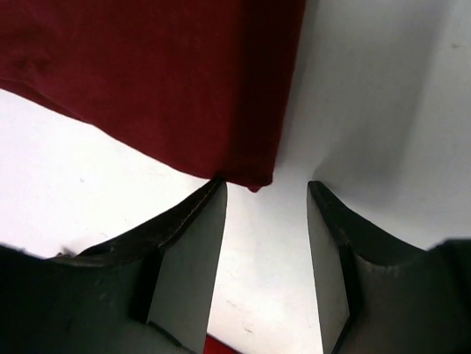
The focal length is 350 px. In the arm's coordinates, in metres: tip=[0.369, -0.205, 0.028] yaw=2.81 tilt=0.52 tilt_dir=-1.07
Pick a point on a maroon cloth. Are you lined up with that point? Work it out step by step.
Maroon cloth: pixel (155, 37)
Where the gripper would land: (266, 186)
Gap right in the image ~ -0.043 m
Gap up in the image ~ 0.060 m
Image right, in the arm's axes = (cos(yaw), sin(yaw)) = (cos(2.81), sin(2.81)) = (-0.946, 0.326)
Image up, in the arm's axes = (-sin(yaw), cos(yaw)) = (-0.326, -0.946)
Move = gap right * image right + gap up * image up = -0.043 * (-0.946, 0.326) + 0.060 * (-0.326, -0.946) = (0.021, -0.071) m
Target = tip + move = (0.369, -0.205) + (0.021, -0.071) = (0.390, -0.276) m
Length of the move = sqrt(0.021**2 + (-0.071)**2) = 0.074 m
Lined up (within 0.02 m)? 0.074 >= 0.02, so no
